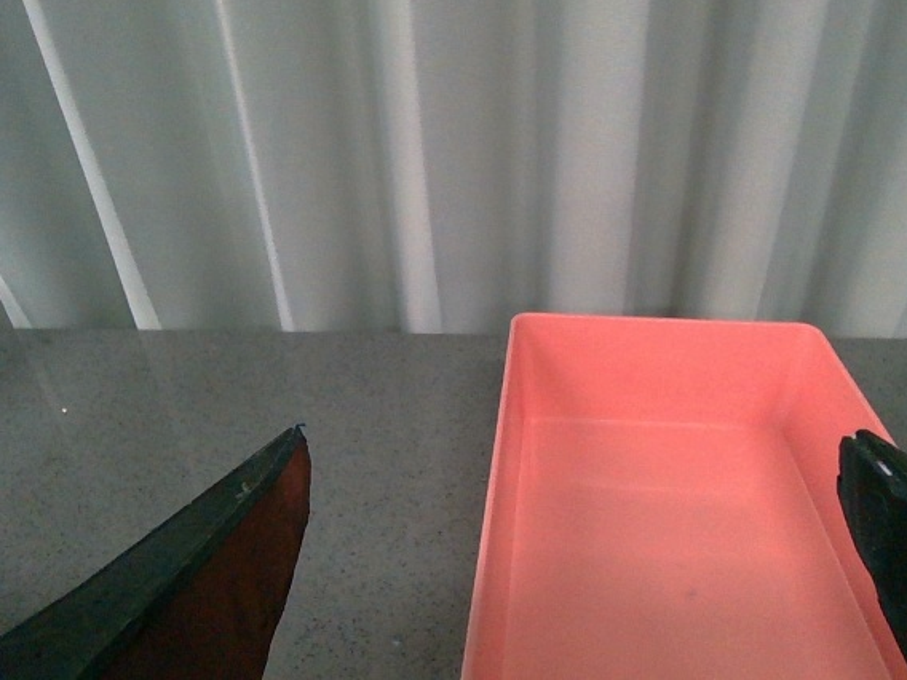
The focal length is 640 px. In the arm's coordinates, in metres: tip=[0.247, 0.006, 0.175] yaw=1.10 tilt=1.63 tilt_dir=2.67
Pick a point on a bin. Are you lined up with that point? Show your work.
Bin: pixel (671, 521)
Going straight down, the gripper lands: below the picture
Error right in the picture ≈ 0.101 m
Error up in the picture ≈ 0.258 m
Picture right, in the arm's axes = (cos(yaw), sin(yaw)) = (cos(1.10), sin(1.10)) = (0.454, 0.891)
Picture up, in the arm's axes = (-sin(yaw), cos(yaw)) = (-0.891, 0.454)
Move = error right · picture right + error up · picture up = 0.101 · (0.454, 0.891) + 0.258 · (-0.891, 0.454) = (-0.184, 0.207) m
Goal = tip + move = (0.247, 0.006) + (-0.184, 0.207) = (0.063, 0.213) m
Length of the move = √((-0.184)² + 0.207²) = 0.277 m
Lined up (within 0.02 m)? 0.277 ≥ 0.02, so no
